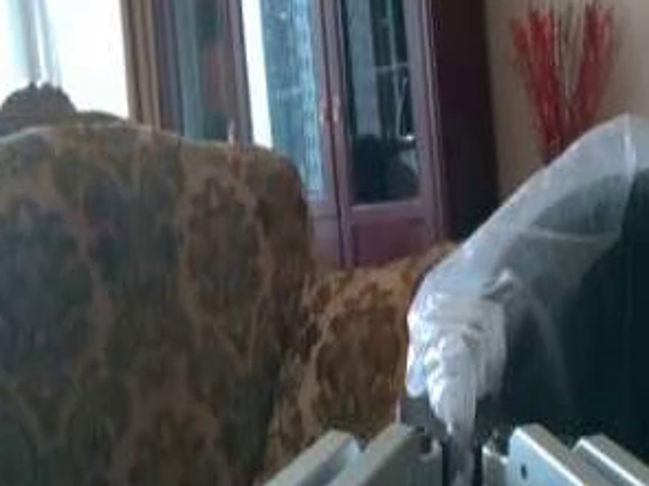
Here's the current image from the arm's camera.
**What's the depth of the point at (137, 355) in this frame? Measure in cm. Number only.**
120

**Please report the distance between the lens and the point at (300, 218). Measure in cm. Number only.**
153

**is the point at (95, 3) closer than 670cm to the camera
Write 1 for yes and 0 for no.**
1

